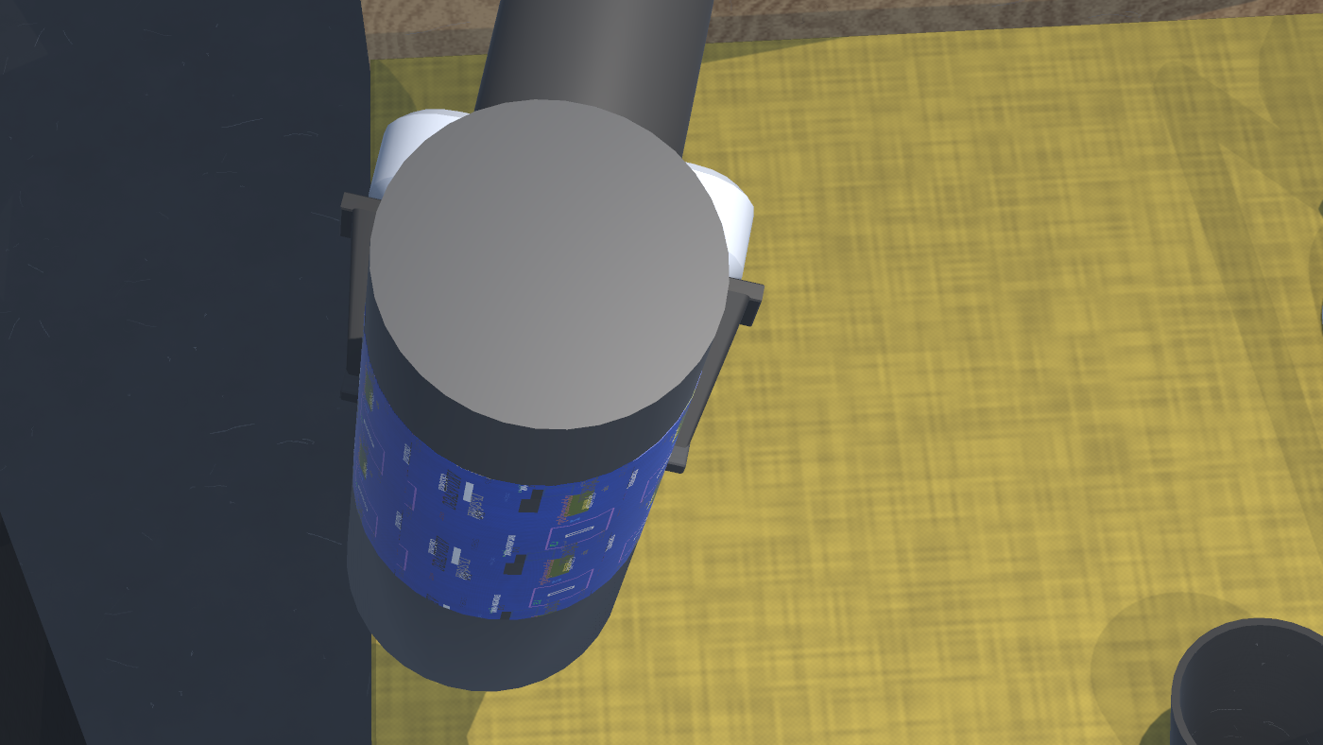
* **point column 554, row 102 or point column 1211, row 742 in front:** Point column 554, row 102
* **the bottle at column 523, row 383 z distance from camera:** 67.2 cm
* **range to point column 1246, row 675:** 103.5 cm
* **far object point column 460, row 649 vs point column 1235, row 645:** Point column 1235, row 645
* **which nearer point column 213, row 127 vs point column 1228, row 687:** Point column 1228, row 687
